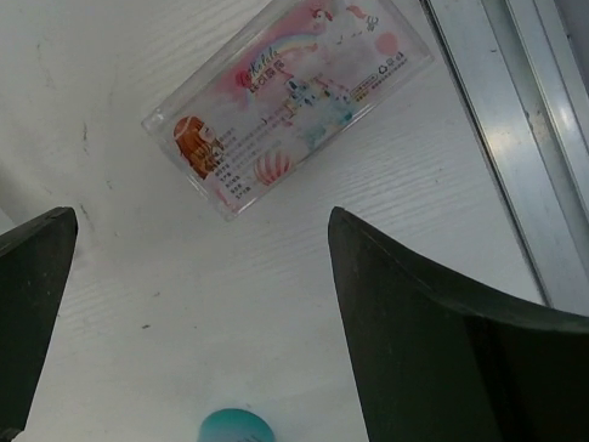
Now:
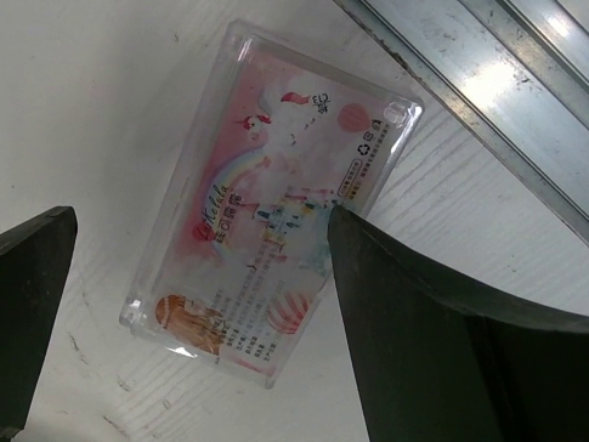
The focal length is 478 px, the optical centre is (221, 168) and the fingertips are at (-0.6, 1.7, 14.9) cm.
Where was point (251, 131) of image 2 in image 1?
[316, 21]
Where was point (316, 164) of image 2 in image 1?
[346, 65]
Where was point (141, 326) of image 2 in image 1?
[158, 132]
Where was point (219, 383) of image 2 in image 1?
[191, 203]
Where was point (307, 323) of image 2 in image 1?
[281, 181]
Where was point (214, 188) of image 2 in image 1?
[268, 50]
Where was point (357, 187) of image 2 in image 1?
[365, 94]
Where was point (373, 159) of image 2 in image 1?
[385, 79]
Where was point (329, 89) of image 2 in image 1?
[381, 16]
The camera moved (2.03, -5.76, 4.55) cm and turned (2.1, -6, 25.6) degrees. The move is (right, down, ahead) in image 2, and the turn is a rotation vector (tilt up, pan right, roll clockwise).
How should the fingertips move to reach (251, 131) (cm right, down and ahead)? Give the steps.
Match in image 1: (316, 21)
Lens distortion: small
Corrected for the turn = (316, 21) rotated by (-2.1, 6, -25.6) degrees = (296, -1)
Shift in y = -1 - 131 = -132 px
Pixels from centre = -1 - 168 = -169 px
Depth = (focal length * move down - pixels from centre * move ahead) / shift = (478 * (-5.76) - (-169) * 4.55) / (-132) = (-2753.28 - (-768.95)) / (-132) = -1984.33 / (-132) = 15.0 cm
Right of the camera = (x - centre x) * depth / focal length = (251 - 221) * 15.0 / 478 = 0.9 cm
Down from the camera = (y - centre y) * depth / focal length = (131 - 168) * 15.0 / 478 = -1.2 cm
From the fingertips = (right, down, depth) - fingertips = (0.9, -1.2, 15.0) - (-0.6, 1.7, 14.9) = (1.5, -2.9, 0.1) cm
Between the fingers? no
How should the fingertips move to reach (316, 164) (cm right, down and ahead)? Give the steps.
Match in image 1: (346, 65)
Lens distortion: small
Corrected for the turn = (346, 65) rotated by (-2.1, 6, -25.6) degrees = (343, 24)
Shift in y = 24 - 164 = -140 px
Pixels from centre = 24 - 168 = -144 px
Depth = (focal length * move down - pixels from centre * move ahead) / shift = (478 * (-5.76) - (-144) * 4.55) / (-140) = (-2753.28 - (-655.2)) / (-140) = -2098.08 / (-140) = 15.0 cm
Right of the camera = (x - centre x) * depth / focal length = (316 - 221) * 15.0 / 478 = 3.0 cm
Down from the camera = (y - centre y) * depth / focal length = (164 - 168) * 15.0 / 478 = -0.1 cm
From the fingertips = (right, down, depth) - fingertips = (3.0, -0.1, 15.0) - (-0.6, 1.7, 14.9) = (3.6, -1.8, 0.1) cm
Between the fingers? maybe
